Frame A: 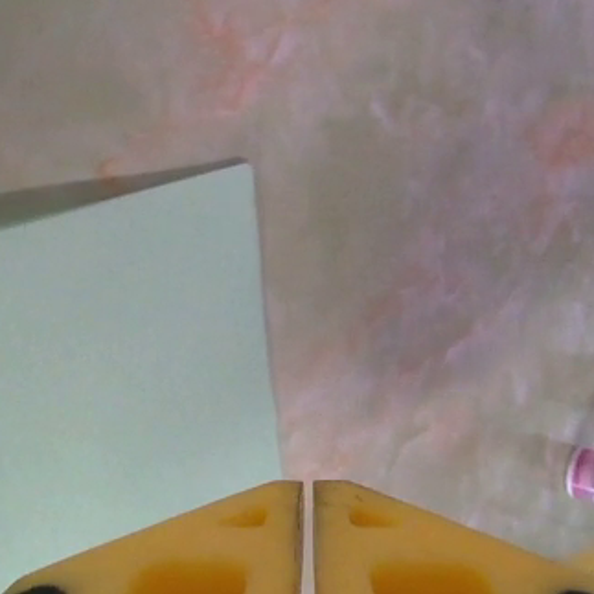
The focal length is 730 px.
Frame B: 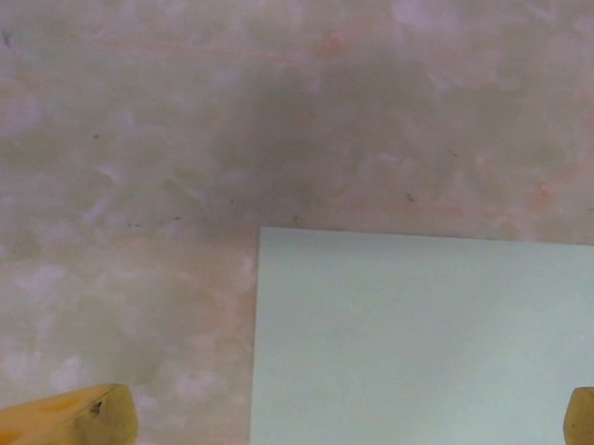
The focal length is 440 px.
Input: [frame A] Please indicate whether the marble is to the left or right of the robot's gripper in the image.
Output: Right
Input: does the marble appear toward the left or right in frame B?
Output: Left
